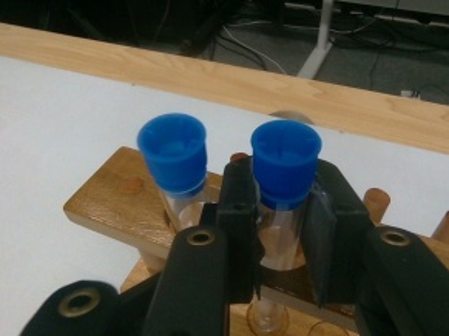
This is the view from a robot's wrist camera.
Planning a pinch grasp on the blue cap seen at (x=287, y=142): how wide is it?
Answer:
13 mm
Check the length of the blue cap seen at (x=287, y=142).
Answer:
20 mm
